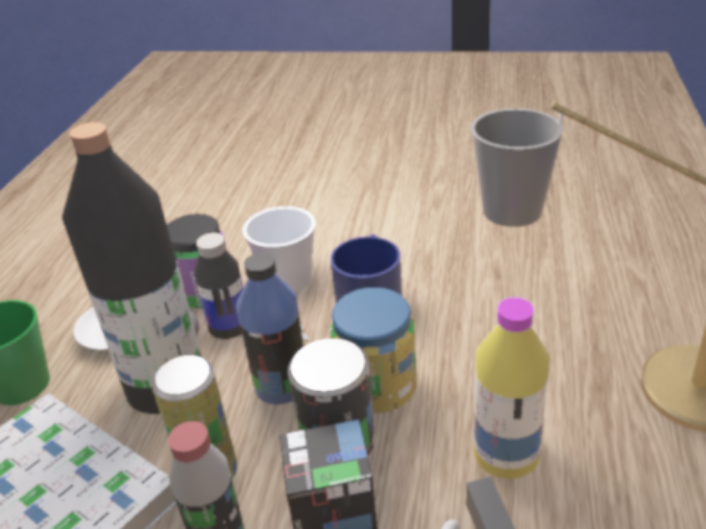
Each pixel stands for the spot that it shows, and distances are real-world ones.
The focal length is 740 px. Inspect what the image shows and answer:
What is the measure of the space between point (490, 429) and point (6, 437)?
474mm

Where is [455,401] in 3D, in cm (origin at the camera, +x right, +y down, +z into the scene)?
(10.8, 14.5, 77.9)

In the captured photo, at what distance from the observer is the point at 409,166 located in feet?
3.924

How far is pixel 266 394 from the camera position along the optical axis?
79.1cm

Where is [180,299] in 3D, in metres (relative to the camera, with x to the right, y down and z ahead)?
(-0.173, 0.035, 0.754)

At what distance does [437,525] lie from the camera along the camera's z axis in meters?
0.663

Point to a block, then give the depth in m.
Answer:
[493,523], 0.623 m

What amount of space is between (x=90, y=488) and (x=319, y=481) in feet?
0.753

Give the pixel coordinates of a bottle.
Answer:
(127, 265)

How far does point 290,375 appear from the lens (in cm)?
67.8

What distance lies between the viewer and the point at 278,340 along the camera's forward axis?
74.6 cm

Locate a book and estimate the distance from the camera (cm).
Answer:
(52, 492), 69.4 cm

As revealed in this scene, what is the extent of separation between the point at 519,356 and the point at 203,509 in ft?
0.938

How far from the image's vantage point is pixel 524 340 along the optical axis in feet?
2.020

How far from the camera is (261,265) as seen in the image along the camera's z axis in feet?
2.355

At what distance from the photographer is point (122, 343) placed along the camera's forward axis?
2.439 ft
